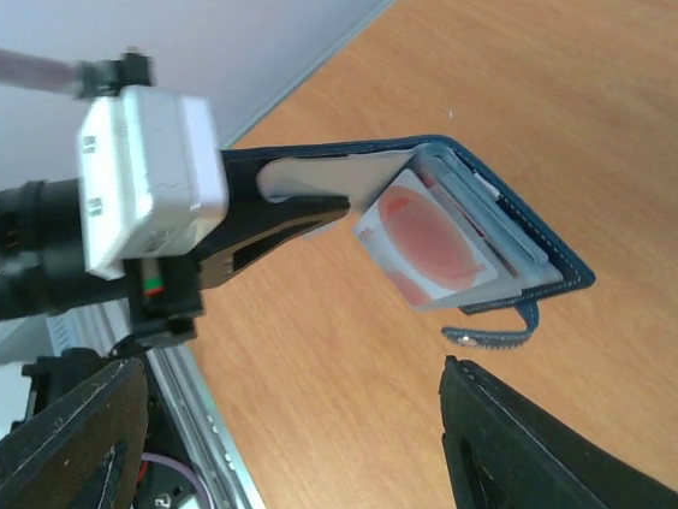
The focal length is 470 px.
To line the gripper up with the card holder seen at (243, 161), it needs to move 0.8 in left.
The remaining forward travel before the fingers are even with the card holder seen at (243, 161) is 3.9 in.
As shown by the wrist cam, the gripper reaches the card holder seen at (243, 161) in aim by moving up.
